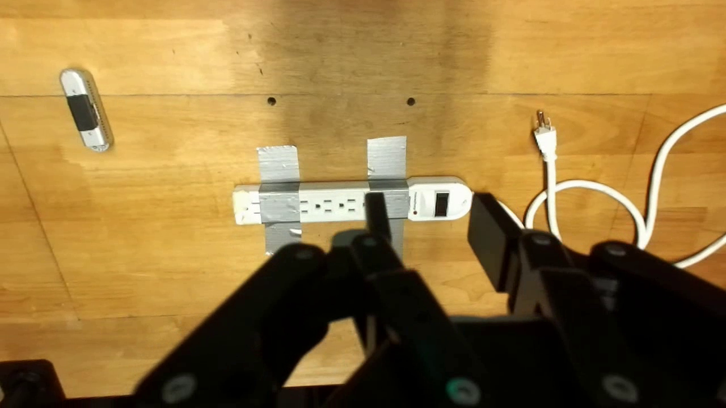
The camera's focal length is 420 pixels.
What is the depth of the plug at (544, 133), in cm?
51.2
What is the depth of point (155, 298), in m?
0.581
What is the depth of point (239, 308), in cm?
9.5
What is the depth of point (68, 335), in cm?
59.9
